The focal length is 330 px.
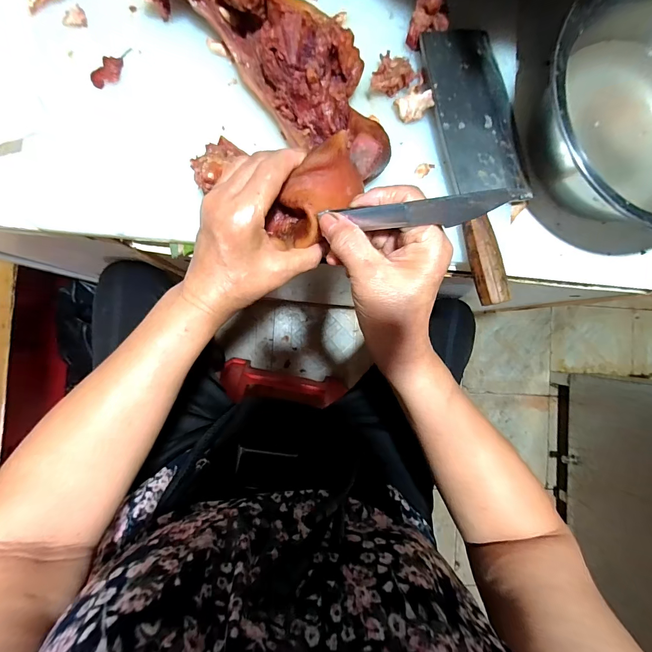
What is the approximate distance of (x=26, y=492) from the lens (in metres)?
0.215

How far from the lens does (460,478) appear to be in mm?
274

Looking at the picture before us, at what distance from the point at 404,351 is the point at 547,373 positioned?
1.110m

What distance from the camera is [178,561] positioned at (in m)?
0.190

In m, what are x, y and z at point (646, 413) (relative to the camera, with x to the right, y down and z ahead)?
(0.757, 0.206, 0.782)

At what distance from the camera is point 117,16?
0.332 meters

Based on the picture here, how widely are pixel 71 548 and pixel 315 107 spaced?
40.1 centimetres

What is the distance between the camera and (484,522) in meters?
0.278

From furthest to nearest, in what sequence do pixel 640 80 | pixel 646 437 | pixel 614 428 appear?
pixel 614 428
pixel 646 437
pixel 640 80

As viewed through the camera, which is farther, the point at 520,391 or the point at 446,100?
the point at 520,391

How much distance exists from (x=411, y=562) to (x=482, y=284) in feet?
0.811

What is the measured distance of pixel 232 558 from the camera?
19.7 cm

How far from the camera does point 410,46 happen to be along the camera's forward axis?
13.95 inches

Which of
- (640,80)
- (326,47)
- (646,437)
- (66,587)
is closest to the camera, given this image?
(66,587)

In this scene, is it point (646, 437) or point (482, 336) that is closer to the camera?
point (646, 437)

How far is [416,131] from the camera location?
1.161ft

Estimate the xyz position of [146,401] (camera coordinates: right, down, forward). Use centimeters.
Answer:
(-13.5, 5.6, 24.8)

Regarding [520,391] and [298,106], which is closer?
[298,106]

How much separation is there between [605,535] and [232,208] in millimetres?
1268

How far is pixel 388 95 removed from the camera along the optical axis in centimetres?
34.7

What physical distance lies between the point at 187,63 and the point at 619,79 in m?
0.483

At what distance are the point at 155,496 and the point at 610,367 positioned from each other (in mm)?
1384

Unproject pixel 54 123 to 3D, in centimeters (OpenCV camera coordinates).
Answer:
(-26.5, -19.8, 32.3)
